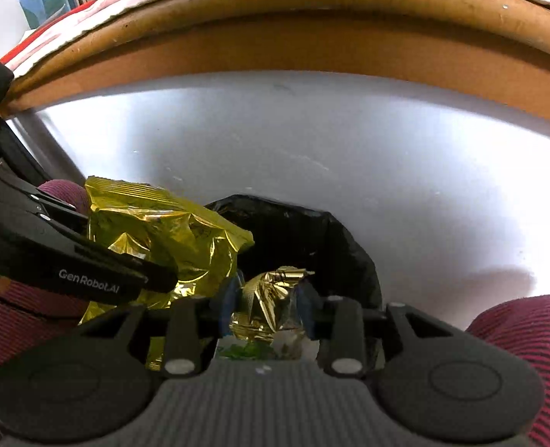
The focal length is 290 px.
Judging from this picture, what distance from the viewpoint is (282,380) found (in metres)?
0.05

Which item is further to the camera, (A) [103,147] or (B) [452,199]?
(A) [103,147]

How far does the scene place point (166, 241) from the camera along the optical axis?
15.8 cm

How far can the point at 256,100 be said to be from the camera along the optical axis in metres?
0.21

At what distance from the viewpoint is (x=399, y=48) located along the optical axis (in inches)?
4.48

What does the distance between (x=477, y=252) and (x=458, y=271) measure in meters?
0.05

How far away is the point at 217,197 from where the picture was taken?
36.0 centimetres

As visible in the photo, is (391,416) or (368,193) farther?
(368,193)

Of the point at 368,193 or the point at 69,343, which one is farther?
the point at 368,193

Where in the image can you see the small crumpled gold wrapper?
(272,297)

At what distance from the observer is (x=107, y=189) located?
0.500ft

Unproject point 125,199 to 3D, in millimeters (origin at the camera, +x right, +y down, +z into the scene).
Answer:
(-89, -14, 155)

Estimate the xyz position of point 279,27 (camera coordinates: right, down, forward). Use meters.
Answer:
(0.003, -0.106, 0.128)

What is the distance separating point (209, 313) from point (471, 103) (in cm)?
18.6

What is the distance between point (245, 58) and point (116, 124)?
0.24 m

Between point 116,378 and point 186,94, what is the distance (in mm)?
239

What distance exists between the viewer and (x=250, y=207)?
0.33m

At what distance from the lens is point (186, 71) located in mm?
181
